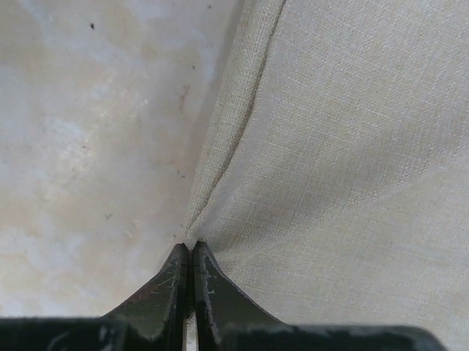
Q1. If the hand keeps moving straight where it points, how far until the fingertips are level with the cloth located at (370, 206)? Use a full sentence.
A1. The axial distance from the jaws to the cloth located at (370, 206) is 2.4 cm.

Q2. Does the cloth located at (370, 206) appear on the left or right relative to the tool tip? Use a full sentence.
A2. Horizontally, the cloth located at (370, 206) is offset from the gripper to the right.

